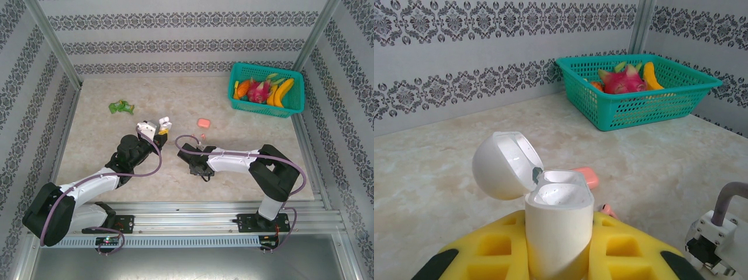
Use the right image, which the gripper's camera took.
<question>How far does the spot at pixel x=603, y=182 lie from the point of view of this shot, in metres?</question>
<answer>about 0.394 metres</answer>
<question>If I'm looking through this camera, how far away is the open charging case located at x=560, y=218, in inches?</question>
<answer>about 2.5 inches</answer>
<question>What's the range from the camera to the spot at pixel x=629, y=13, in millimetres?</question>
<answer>about 708 millimetres</answer>
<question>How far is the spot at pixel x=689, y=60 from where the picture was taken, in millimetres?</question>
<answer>about 671 millimetres</answer>
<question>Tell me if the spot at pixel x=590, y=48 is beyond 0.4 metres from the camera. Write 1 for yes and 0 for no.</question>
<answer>1</answer>
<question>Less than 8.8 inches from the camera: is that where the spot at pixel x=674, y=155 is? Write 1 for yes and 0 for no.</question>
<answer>0</answer>
